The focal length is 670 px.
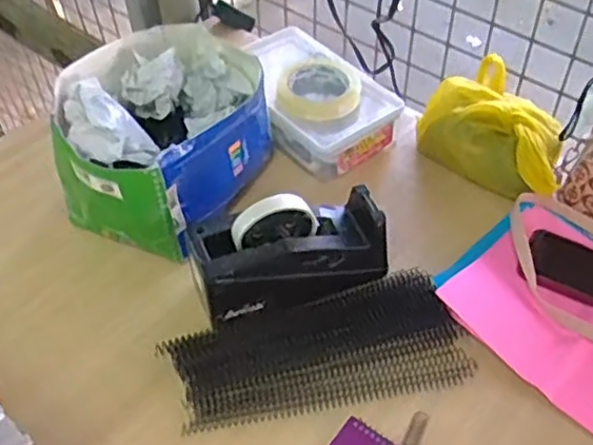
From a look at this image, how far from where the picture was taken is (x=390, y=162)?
917 mm

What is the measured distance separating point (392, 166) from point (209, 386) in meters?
0.406

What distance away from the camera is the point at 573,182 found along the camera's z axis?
2.594ft

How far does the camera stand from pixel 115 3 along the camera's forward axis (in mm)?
1294

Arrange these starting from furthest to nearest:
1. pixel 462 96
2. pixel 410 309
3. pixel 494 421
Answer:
pixel 462 96
pixel 410 309
pixel 494 421

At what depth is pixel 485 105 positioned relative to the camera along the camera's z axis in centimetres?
82.0

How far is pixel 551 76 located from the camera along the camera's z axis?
2.763 feet

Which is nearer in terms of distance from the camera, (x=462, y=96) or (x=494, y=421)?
(x=494, y=421)

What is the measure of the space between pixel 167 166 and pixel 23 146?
33.5cm

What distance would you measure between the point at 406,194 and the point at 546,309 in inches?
9.72

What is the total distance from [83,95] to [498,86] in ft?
1.677

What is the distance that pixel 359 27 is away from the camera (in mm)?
1006

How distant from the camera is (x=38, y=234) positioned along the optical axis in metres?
0.846

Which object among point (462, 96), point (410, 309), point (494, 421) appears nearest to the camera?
point (494, 421)

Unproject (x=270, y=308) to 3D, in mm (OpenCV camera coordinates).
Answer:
(-25, 91, 715)

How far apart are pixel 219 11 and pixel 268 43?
0.198 metres

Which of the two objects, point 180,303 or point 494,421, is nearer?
point 494,421

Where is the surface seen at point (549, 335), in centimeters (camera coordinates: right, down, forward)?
(28.2, 12.6, 71.6)

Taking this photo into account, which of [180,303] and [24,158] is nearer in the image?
[180,303]

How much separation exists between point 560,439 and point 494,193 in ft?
1.078

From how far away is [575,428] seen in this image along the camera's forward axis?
2.056ft

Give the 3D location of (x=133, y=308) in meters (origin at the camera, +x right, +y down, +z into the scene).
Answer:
(-0.169, 0.092, 0.736)

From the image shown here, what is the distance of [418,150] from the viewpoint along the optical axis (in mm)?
918
